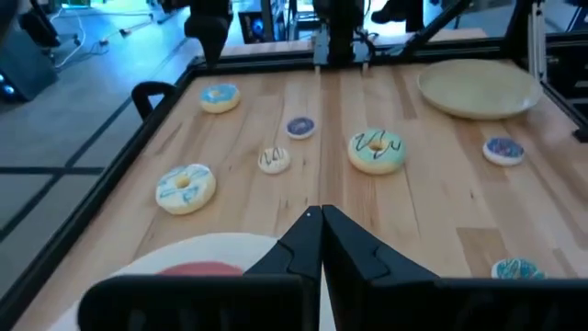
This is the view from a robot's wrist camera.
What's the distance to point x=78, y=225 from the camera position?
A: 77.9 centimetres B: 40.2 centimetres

B

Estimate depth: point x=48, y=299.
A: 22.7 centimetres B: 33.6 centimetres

B

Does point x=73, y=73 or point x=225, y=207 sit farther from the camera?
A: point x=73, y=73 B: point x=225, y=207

A

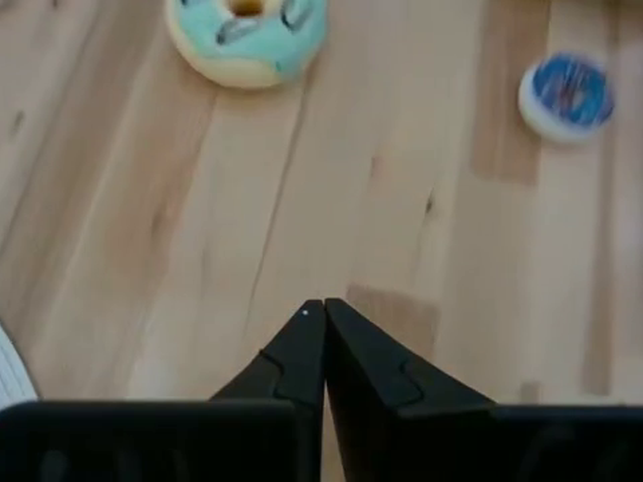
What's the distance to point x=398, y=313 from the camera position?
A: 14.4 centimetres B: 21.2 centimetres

B

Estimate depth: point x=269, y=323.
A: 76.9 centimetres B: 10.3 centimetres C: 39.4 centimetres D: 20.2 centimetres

D

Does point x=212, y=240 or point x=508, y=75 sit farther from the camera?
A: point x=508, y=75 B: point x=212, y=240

A

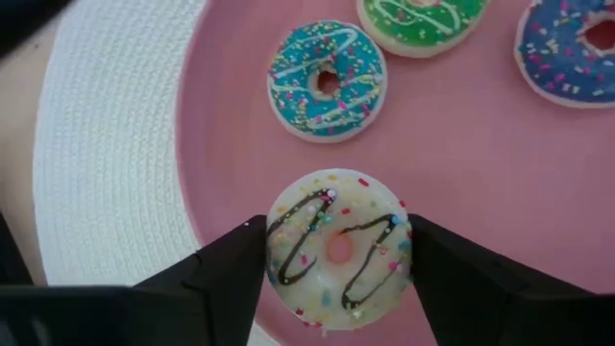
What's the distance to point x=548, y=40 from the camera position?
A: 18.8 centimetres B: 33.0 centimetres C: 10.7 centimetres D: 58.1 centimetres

C

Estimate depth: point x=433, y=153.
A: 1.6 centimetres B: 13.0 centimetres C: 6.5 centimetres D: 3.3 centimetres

B

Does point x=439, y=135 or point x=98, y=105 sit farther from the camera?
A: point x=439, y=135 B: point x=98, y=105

B

